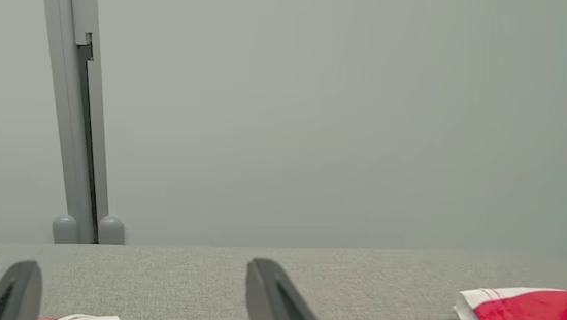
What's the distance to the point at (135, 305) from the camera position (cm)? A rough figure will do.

It's roughly 32cm from the lens.

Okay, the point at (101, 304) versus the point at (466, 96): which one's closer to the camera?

It's the point at (101, 304).

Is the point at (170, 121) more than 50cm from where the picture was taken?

Yes

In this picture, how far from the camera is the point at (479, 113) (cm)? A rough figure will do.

It's about 77cm away.

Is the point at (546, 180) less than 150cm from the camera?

Yes

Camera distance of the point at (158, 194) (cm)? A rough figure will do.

73cm from the camera.

